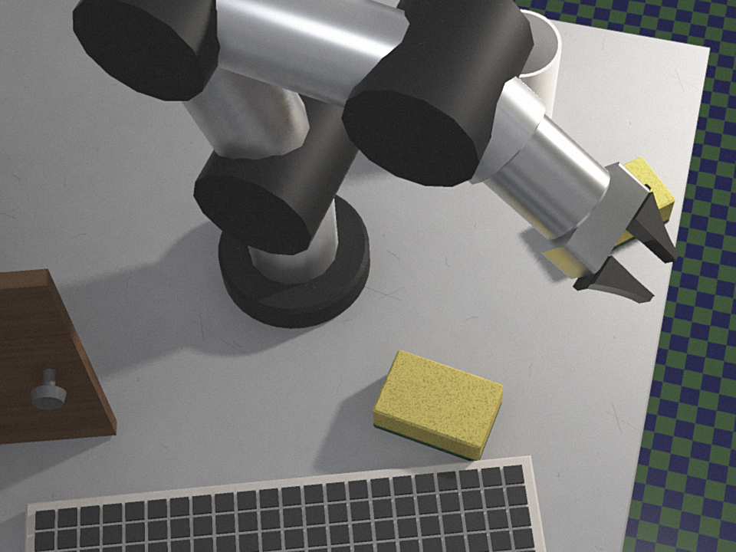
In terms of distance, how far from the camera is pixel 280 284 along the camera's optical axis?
49.57 inches

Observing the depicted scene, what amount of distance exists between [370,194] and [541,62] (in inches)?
8.31

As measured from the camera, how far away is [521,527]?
1.160 meters

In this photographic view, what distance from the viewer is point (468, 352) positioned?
125.8cm

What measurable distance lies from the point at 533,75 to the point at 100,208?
43.5 cm

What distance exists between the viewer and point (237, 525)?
1.168m

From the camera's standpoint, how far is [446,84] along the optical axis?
961mm

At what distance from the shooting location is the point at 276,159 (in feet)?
3.616

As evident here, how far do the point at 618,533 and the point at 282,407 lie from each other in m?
0.311

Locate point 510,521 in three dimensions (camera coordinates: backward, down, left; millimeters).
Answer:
(-1162, 206, -120)

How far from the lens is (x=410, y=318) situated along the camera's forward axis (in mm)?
1278

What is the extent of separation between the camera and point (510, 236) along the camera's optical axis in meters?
1.319

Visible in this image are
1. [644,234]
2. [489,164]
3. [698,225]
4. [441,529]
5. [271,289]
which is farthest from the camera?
[698,225]

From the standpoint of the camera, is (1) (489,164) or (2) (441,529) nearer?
(1) (489,164)

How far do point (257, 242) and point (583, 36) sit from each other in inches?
18.44

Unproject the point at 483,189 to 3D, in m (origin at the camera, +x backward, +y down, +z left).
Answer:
(-1.346, -0.084, -0.112)

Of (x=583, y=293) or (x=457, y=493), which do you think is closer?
(x=457, y=493)
